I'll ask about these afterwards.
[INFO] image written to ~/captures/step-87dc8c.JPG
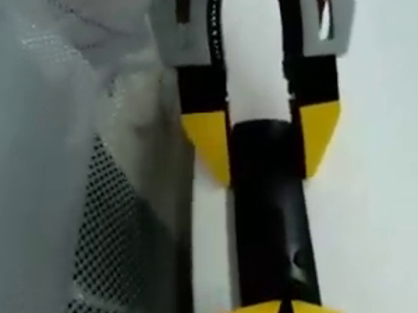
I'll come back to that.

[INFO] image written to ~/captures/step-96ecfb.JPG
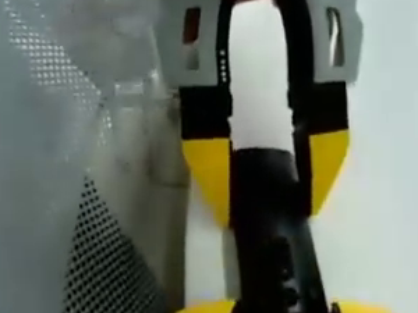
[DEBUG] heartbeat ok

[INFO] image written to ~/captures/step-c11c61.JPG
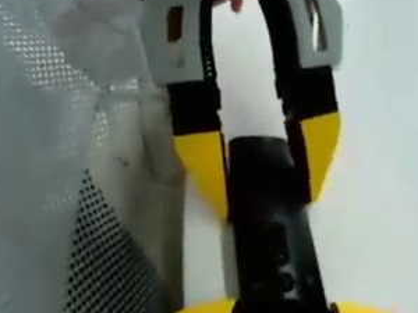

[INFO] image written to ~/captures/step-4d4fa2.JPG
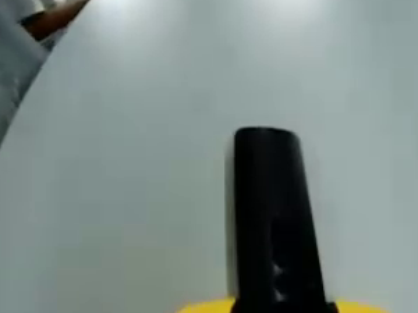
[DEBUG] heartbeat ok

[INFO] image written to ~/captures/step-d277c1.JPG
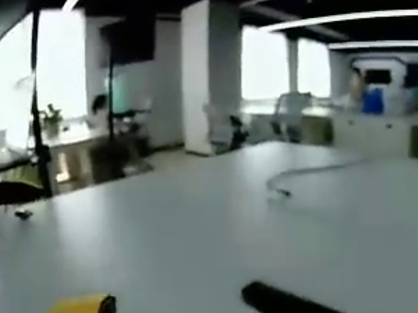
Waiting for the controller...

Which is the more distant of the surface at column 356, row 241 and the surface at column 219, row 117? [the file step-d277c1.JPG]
the surface at column 219, row 117
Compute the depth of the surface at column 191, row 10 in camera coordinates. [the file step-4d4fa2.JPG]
about 28.9 cm
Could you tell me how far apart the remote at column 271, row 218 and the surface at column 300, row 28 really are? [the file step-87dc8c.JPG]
about 9.6 cm
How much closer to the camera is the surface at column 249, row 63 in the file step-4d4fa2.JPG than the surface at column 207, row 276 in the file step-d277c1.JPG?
15.9 cm
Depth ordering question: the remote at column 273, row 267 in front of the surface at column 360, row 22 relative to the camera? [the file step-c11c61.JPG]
yes
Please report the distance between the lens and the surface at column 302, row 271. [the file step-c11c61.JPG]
about 11.6 cm
